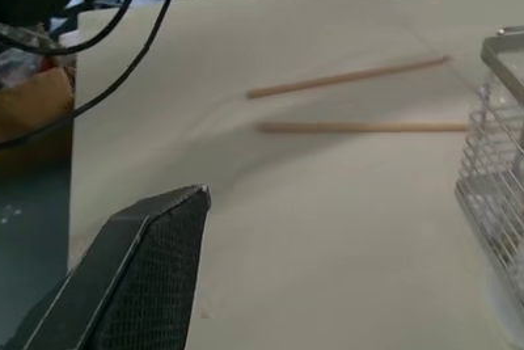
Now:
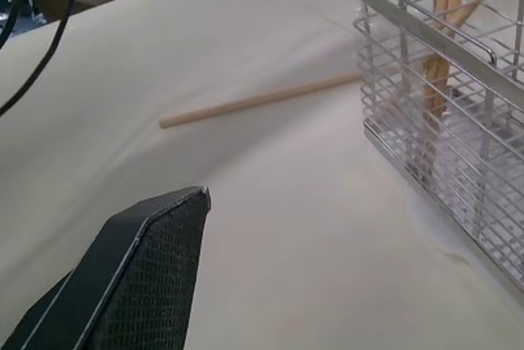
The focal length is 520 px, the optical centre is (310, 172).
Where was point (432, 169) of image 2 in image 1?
[518, 252]
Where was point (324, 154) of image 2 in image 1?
[407, 201]
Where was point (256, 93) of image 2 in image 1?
[353, 119]
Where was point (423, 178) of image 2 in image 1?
[505, 258]
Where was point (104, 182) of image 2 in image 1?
[190, 172]
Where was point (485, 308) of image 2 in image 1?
out of view
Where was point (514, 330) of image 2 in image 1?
out of view
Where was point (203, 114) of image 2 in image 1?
[298, 128]
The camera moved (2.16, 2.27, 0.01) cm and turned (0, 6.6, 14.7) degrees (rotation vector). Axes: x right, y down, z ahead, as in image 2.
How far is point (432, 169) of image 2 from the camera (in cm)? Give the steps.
Match in image 1: (518, 252)
Lens distortion: small
Without the rotation = (518, 252) rotated by (0, -6.6, -14.7) degrees = (465, 203)
Shift in y = 203 - 169 = 34 px
Pixels from centre = 203 - 172 = 31 px
Depth = (focal length · move down - pixels from centre · move ahead) / shift = (520 · 2.27 - 31 · 0.01) / 34 = (1180.4 - 0.31) / 34 = 1180.09 / 34 = 34.7 cm
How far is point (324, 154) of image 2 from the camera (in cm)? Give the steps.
Match in image 1: (407, 201)
Lens distortion: small
Without the rotation = (407, 201) rotated by (0, -6.6, -14.7) degrees = (351, 183)
Shift in y = 183 - 154 = 29 px
Pixels from centre = 183 - 172 = 11 px
Depth = (focal length · move down - pixels from centre · move ahead) / shift = (520 · 2.27 - 11 · 0.01) / 29 = (1180.4 - 0.11) / 29 = 1180.29 / 29 = 40.7 cm
